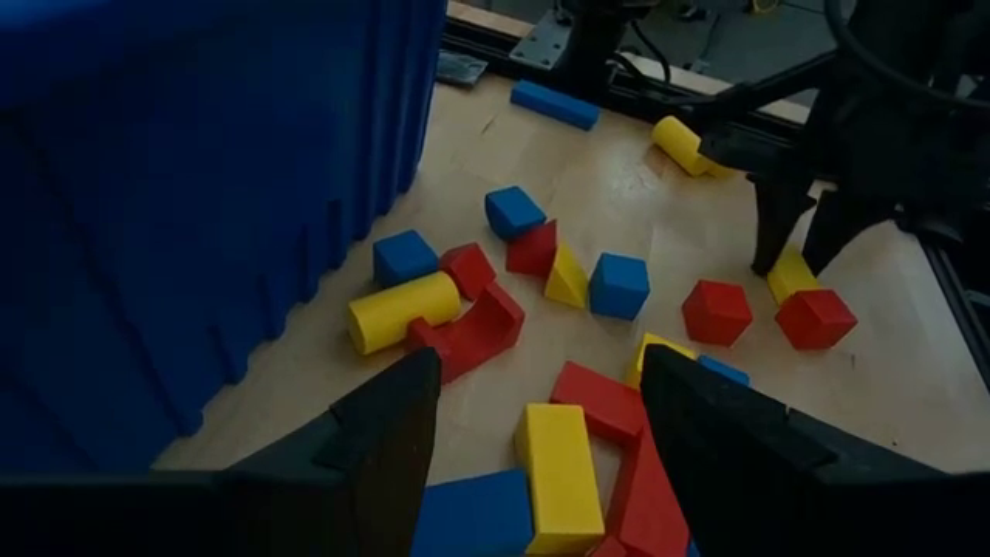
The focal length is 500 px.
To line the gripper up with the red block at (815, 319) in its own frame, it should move 19.9 cm to the right and 8.0 cm down.
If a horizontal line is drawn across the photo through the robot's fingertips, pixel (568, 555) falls below it.
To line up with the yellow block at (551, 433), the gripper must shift right.
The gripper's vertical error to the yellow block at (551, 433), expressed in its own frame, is 9.4 cm down.
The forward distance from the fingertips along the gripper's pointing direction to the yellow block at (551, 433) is 10.3 cm.
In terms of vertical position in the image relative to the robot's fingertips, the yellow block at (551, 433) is further down.
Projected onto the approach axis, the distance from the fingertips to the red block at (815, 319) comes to 20.5 cm.
